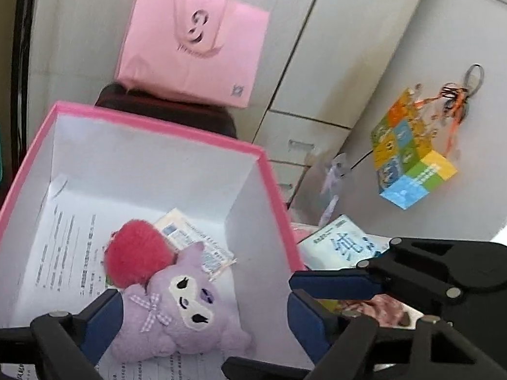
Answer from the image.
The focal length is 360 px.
When the red ball located at (139, 252) and the small packet located at (174, 226) are compared by distance to the camera, the closer is the red ball.
The real width of the red ball located at (139, 252) is roughly 0.06 m.
The scene depth at the plush located at (177, 314) is 0.27 m.
The picture puts the box located at (409, 169) at a depth of 0.76 m.
